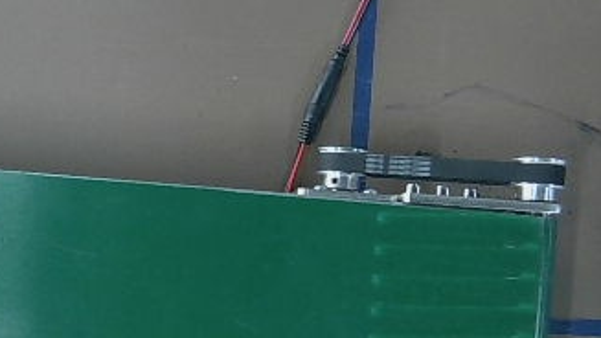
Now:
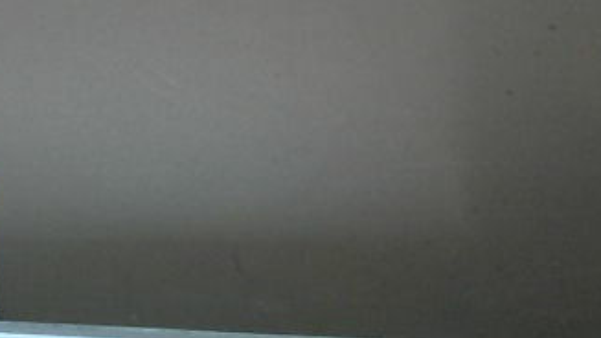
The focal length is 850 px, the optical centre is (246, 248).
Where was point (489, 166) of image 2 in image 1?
[189, 144]
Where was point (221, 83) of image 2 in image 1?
[76, 95]
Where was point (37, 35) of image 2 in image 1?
out of view
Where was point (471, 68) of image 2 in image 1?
[185, 103]
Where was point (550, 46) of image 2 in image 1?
[216, 99]
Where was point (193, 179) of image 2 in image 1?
[56, 137]
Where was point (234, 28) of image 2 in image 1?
[86, 72]
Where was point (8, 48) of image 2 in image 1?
out of view
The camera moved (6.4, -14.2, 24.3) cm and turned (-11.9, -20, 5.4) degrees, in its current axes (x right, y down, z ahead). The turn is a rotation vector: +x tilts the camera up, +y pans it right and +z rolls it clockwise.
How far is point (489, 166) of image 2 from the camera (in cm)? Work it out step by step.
Match in image 1: (189, 144)
Lens distortion: small
Corrected for the turn = (189, 144) rotated by (11.9, 20, -5.4) degrees = (478, -60)
Disparity in y = -60 − 166 = -226 px
Pixels from centre = -60 − 248 = -308 px
Depth = (focal length × move down − pixels from centre × move ahead) ÷ disparity = (850 × (-14.2) − (-308) × 24.3) ÷ (-226) = (-12070 − (-7484.4)) ÷ (-226) = -4585.6 ÷ (-226) = 20.3 cm
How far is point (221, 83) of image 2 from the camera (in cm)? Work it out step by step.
Match in image 1: (76, 95)
Lens distortion: small
Corrected for the turn = (76, 95) rotated by (11.9, 20, -5.4) degrees = (352, -92)
Disparity in y = -92 − 83 = -175 px
Pixels from centre = -92 − 248 = -340 px
Depth = (focal length × move down − pixels from centre × move ahead) ÷ disparity = (850 × (-14.2) − (-340) × 24.3) ÷ (-175) = (-12070 − (-8262)) ÷ (-175) = -3808 ÷ (-175) = 21.8 cm
